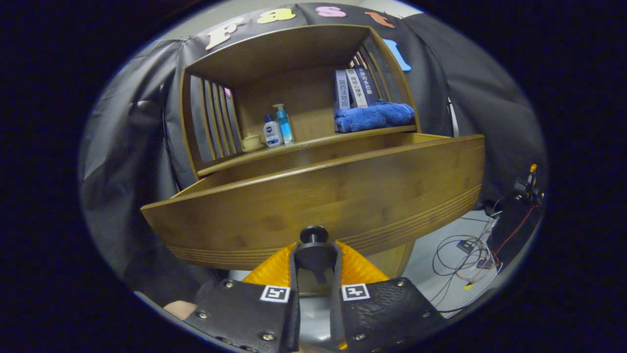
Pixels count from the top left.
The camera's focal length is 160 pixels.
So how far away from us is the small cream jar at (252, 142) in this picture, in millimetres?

around 546 mm

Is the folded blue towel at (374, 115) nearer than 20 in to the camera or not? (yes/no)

yes

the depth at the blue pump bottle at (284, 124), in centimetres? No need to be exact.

around 56 cm

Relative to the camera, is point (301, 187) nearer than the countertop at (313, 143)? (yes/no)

yes

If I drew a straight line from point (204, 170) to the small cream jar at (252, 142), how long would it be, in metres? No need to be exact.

around 0.26 m

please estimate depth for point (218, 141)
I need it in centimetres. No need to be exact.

around 44 cm

